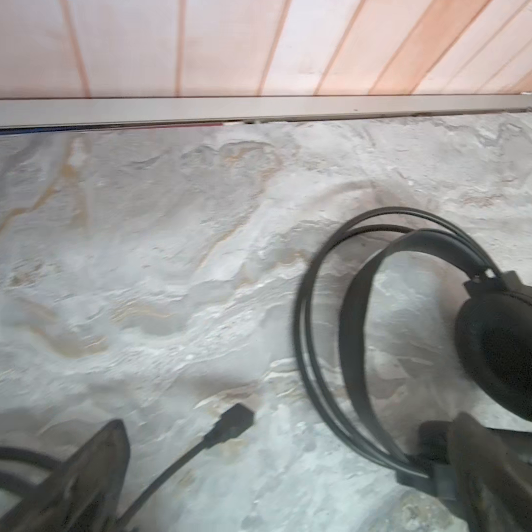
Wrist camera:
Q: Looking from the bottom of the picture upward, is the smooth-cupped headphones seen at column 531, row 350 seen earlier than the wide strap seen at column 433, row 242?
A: yes
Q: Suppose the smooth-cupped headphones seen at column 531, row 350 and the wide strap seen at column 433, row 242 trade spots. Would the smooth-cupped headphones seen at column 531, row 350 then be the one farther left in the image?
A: yes
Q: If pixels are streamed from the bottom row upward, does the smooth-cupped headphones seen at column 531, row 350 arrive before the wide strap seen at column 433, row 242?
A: yes
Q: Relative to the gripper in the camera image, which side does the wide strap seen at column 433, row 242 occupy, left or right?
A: right
